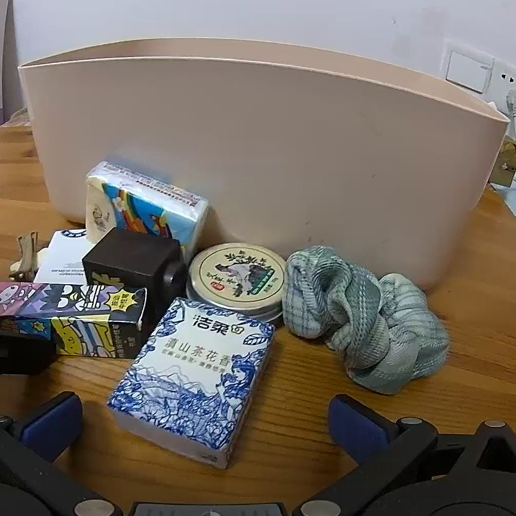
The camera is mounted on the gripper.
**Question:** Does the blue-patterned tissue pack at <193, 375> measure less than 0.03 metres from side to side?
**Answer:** no

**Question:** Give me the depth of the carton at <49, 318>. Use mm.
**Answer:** 162 millimetres

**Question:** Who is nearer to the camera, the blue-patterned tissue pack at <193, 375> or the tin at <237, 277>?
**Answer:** the blue-patterned tissue pack

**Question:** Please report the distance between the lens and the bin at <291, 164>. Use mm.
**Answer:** 170 millimetres

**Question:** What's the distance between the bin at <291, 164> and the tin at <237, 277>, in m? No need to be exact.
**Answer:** 0.06 metres

